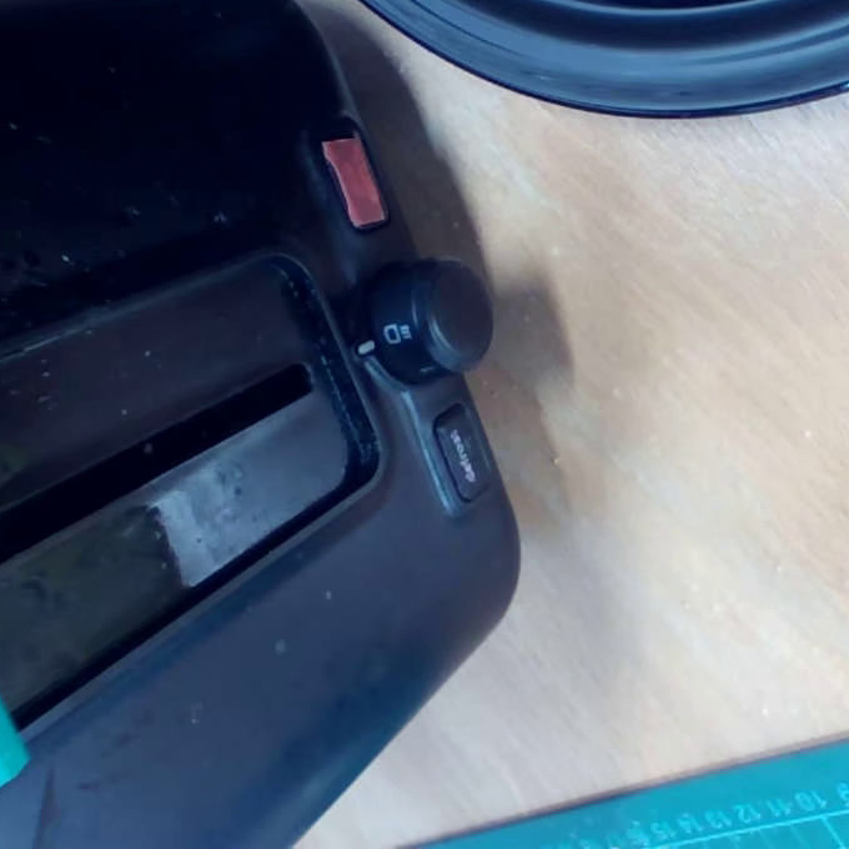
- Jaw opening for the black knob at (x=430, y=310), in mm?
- A grasp on the black knob at (x=430, y=310) requires a jaw opening of about 38 mm.
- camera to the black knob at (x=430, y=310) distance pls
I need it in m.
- The black knob at (x=430, y=310) is at a depth of 0.268 m.
